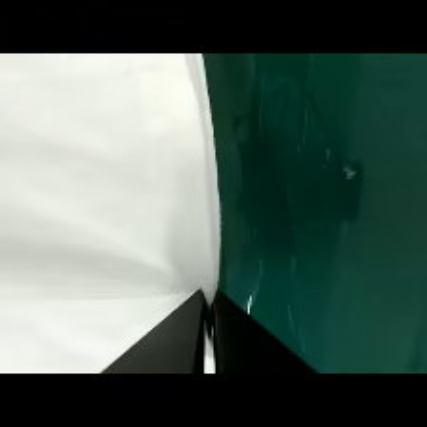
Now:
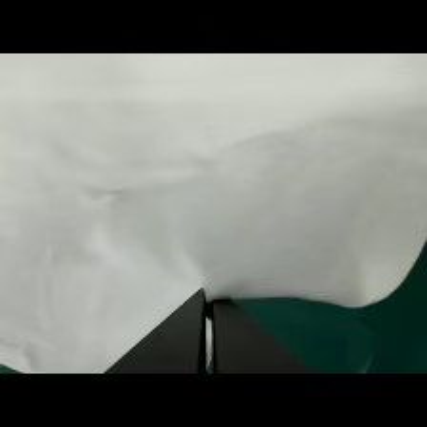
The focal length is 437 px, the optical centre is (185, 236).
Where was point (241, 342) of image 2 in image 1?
on the gripper
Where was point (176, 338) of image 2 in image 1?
on the gripper
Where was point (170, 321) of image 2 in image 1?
on the gripper
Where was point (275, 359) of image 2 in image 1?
on the gripper
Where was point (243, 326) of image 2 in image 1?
on the gripper
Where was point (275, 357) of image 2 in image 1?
on the gripper
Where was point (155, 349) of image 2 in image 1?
on the gripper
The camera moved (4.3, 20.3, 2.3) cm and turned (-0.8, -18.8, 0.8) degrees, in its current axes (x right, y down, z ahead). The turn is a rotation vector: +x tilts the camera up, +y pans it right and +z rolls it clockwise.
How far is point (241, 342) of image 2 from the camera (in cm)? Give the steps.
Same point in image 1: it moves with the camera, so can't triangulate
Depth ≈ 12.2 cm
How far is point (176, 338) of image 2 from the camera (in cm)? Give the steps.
Same point in image 1: it moves with the camera, so can't triangulate
Depth ≈ 12.3 cm
